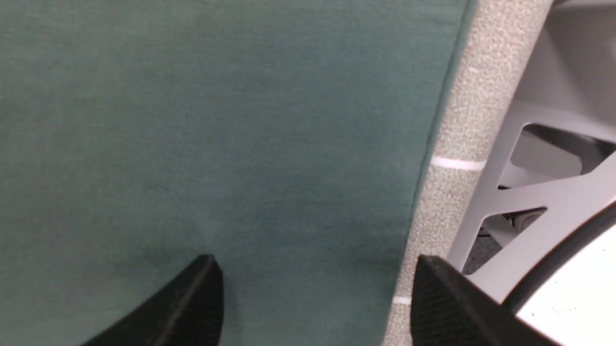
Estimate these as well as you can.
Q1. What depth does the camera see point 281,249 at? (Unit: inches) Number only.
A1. 4.7

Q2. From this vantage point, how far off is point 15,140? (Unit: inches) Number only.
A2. 4.1

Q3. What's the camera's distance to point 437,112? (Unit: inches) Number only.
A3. 4.2

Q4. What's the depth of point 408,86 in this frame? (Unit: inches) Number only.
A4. 4.1

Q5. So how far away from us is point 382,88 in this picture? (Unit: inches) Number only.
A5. 4.1

